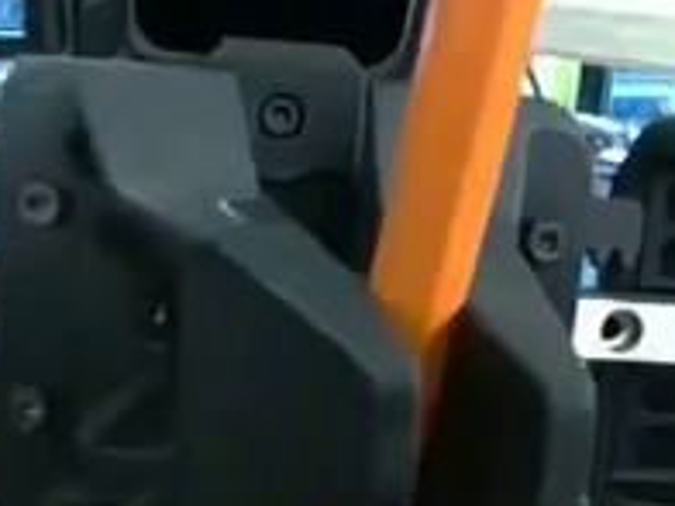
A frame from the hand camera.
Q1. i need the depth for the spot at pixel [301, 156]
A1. About 14.8 centimeters

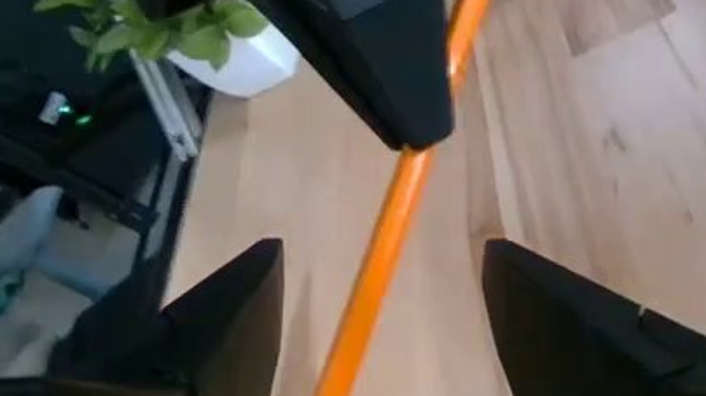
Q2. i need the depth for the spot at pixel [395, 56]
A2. About 11.2 centimeters

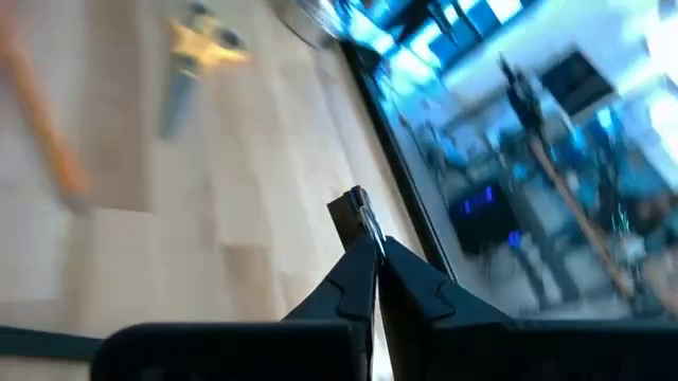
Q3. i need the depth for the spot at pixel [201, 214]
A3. About 23.7 centimeters

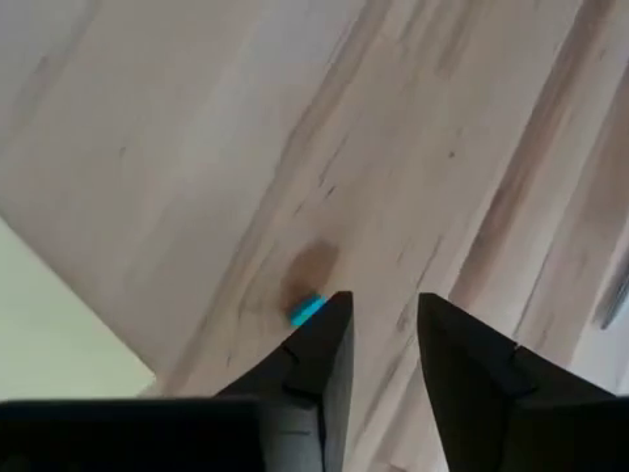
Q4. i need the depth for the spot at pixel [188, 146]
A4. About 16.0 centimeters

